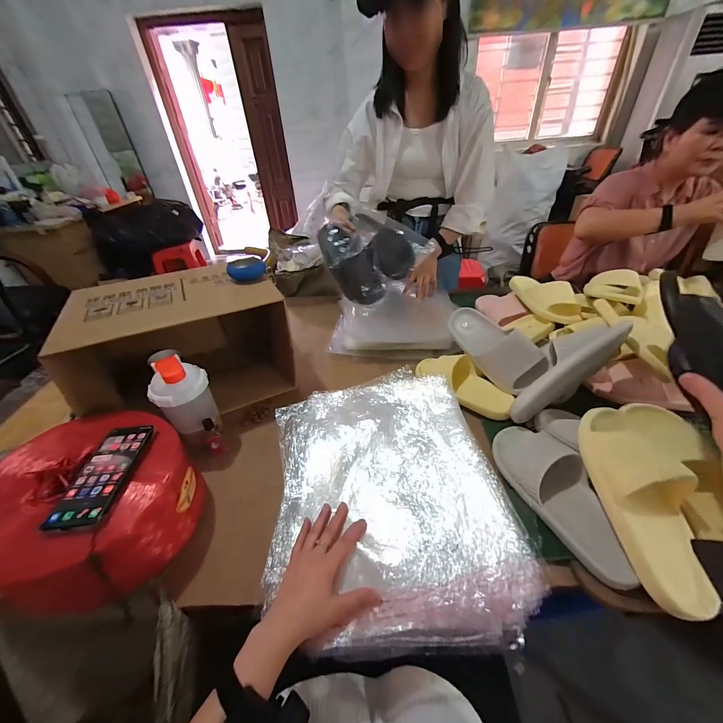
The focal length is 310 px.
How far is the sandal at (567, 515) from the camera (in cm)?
49.7
